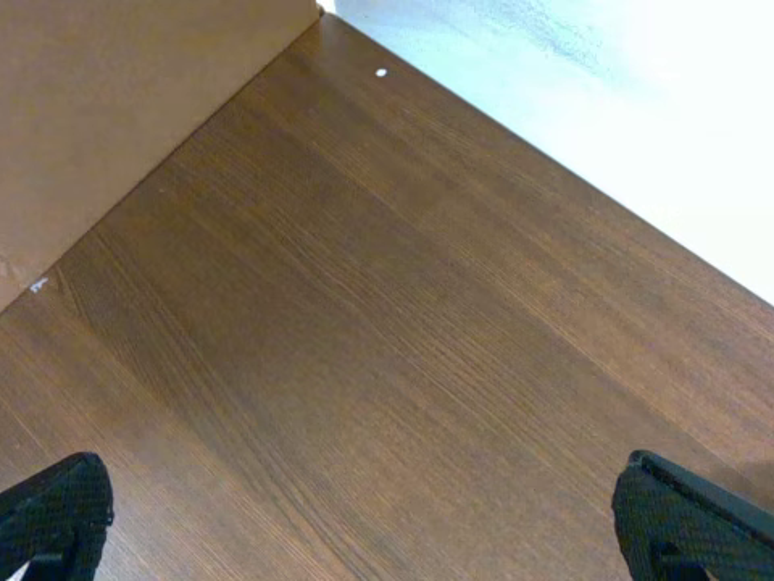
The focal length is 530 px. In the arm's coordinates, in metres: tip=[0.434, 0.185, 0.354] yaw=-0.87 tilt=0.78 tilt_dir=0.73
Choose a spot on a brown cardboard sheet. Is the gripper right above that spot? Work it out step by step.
Brown cardboard sheet: pixel (28, 99)
Where the gripper would land: (381, 471)
Gap right in the picture ≈ -0.267 m
Gap up in the picture ≈ 0.262 m
Picture right, in the arm's axes = (cos(yaw), sin(yaw)) = (cos(-0.87), sin(-0.87)) = (0.645, -0.764)
Picture up, in the arm's axes = (-sin(yaw), cos(yaw)) = (0.764, 0.645)
Move = gap right * picture right + gap up * picture up = -0.267 * (0.645, -0.764) + 0.262 * (0.764, 0.645) = (0.028, 0.373) m
Goal = tip + move = (0.434, 0.185) + (0.028, 0.373) = (0.462, 0.558) m
Distance to move = sqrt(0.028^2 + 0.373^2) = 0.374 m
Lined up (within 0.02 m)? 0.374 >= 0.02, so no
